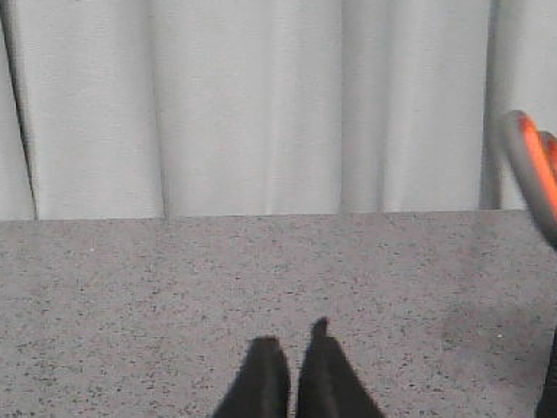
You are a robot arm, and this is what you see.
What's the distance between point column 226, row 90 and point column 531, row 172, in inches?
Roughly 13.1 inches.
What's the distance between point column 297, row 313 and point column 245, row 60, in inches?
Roughly 8.8 inches.
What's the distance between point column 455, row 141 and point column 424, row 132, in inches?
Roughly 1.4 inches.
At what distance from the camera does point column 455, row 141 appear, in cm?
Roughly 63.7 centimeters.
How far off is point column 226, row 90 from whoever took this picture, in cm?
Depth: 60.9 centimeters.
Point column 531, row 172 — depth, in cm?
Estimated at 33.0 centimeters.
